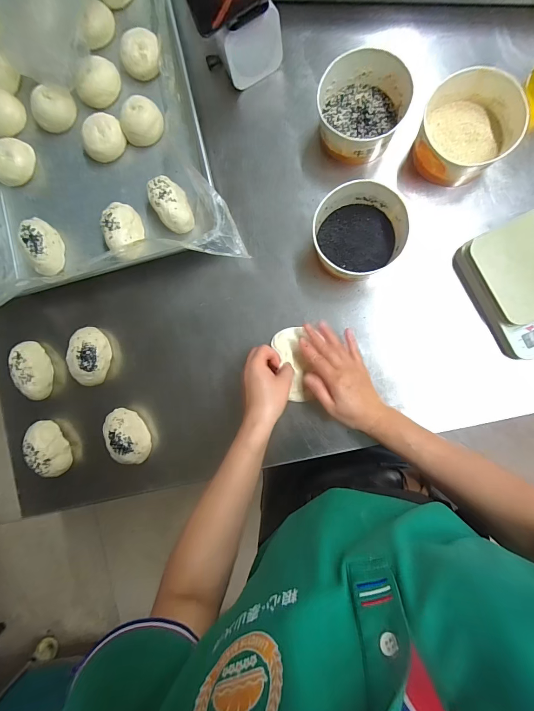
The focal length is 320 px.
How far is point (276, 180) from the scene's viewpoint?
518 mm

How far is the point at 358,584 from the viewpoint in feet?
0.685

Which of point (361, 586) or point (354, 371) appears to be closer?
point (361, 586)

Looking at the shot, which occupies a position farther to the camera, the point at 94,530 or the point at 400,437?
the point at 94,530

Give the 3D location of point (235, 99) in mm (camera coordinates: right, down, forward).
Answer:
(-53, -428, 531)

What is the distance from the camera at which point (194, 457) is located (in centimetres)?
50.5

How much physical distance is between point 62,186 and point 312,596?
693mm

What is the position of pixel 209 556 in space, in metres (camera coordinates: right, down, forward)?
(-0.063, 0.218, 0.345)

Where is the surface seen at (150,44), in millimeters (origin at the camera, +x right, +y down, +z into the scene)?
(-191, -511, 522)

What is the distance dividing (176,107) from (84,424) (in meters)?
0.581

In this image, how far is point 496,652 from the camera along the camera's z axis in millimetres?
158

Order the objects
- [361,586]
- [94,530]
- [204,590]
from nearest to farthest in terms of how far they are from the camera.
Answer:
[361,586] < [204,590] < [94,530]

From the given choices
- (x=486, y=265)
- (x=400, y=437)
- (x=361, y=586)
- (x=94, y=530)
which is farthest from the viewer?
(x=94, y=530)

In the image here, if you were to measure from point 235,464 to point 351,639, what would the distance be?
0.735 feet

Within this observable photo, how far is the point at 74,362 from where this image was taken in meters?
0.498

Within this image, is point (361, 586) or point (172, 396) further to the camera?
point (172, 396)

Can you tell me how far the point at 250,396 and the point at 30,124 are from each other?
0.640 m

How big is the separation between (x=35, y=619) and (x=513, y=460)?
6.855ft

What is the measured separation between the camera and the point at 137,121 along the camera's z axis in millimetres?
511

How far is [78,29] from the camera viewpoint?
1.721 ft

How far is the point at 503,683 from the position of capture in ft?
0.487

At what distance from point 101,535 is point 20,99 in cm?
164.1

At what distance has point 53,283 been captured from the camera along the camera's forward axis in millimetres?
490
